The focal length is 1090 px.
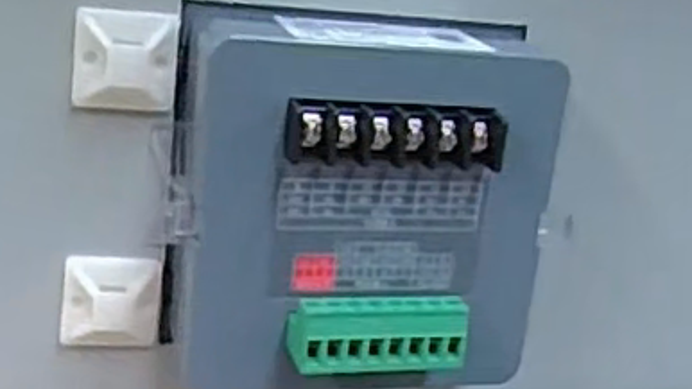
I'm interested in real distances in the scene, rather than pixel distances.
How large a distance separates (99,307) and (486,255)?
0.330ft

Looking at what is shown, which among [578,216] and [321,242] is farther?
[578,216]

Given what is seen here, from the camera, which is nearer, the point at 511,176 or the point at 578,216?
the point at 511,176

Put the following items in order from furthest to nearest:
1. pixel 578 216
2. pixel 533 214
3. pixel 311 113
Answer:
1. pixel 578 216
2. pixel 533 214
3. pixel 311 113

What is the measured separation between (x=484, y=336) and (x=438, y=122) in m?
0.06

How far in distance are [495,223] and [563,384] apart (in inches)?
3.64

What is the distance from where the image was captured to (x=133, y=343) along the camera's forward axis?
0.29m

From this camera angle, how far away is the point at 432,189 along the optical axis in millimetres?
270

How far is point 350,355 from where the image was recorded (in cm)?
26.2

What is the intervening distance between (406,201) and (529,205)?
0.03m

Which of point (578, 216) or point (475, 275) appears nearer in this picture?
point (475, 275)

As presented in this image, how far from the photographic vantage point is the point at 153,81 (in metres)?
0.27

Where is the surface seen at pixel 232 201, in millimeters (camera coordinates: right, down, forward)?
(-27, 2, 256)

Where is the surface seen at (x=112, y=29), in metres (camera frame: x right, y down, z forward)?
(-0.056, -0.039, 0.263)

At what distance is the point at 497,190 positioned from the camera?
27.5 centimetres

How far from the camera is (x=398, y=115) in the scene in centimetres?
25.7

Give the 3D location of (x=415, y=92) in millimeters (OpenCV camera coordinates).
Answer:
(17, -25, 261)

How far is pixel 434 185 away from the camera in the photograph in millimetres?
270

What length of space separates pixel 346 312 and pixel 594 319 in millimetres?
136

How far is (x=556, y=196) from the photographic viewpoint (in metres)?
0.38

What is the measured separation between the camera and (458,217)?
0.901ft

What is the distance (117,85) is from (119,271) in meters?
0.05

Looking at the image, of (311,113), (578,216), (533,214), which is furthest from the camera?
(578,216)
